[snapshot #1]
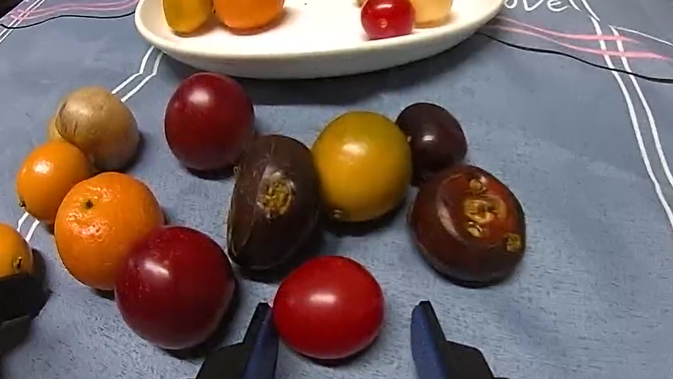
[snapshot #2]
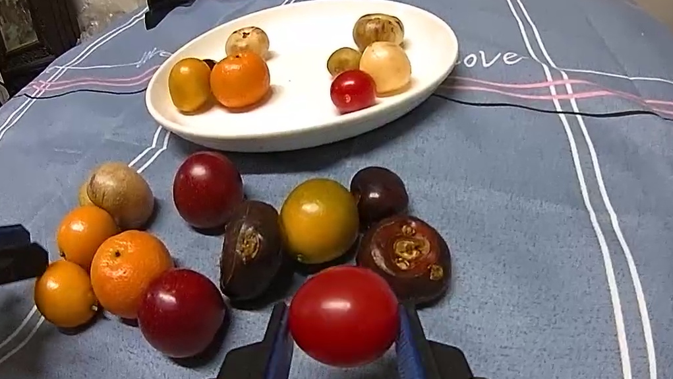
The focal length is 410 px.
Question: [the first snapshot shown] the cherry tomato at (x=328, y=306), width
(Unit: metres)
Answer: 0.031 meters

